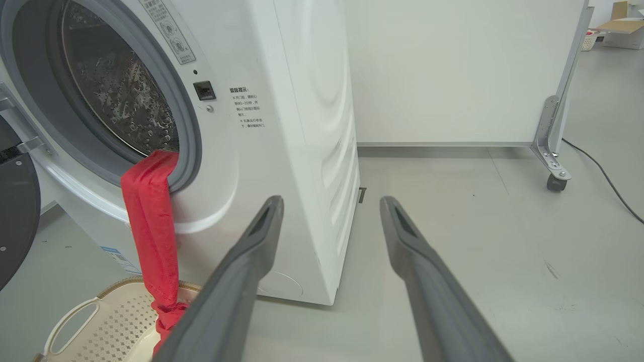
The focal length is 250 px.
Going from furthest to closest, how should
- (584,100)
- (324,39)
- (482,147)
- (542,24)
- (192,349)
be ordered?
(584,100) → (482,147) → (542,24) → (324,39) → (192,349)

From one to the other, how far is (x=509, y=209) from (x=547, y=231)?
9.6cm

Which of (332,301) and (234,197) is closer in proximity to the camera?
(234,197)

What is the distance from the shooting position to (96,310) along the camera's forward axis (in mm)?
444

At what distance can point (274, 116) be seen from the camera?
0.259 meters

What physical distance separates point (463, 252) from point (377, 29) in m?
0.638

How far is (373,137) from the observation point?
0.906 metres

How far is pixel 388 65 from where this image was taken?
74.7 centimetres

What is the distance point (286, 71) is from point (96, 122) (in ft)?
1.257

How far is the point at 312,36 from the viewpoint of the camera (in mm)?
334

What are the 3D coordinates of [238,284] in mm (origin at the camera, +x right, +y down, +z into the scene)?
(-21, 26, 62)

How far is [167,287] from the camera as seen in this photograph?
1.381 feet

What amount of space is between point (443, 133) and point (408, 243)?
2.847ft

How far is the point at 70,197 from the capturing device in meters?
0.461

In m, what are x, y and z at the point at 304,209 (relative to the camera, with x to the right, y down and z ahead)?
(-0.021, 0.039, 0.334)

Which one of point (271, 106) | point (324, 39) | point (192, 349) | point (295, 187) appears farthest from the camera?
point (324, 39)

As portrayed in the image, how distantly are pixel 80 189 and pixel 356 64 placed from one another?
2.465 feet

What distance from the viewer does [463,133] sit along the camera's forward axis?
2.685ft

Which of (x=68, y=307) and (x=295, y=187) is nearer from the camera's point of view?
(x=295, y=187)

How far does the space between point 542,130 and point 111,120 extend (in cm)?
111.6

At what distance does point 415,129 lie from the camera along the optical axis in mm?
849

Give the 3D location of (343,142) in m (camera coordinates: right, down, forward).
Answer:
(0.049, -0.081, 0.527)

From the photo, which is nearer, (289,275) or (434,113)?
(289,275)
